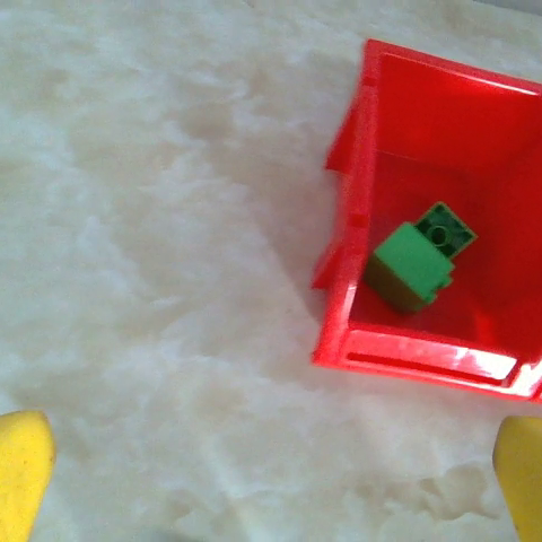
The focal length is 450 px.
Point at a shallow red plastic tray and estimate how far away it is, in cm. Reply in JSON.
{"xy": [495, 146], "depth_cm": 29.1}
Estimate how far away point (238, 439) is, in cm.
23.2
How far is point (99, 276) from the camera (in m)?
0.255
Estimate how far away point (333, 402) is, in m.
0.247
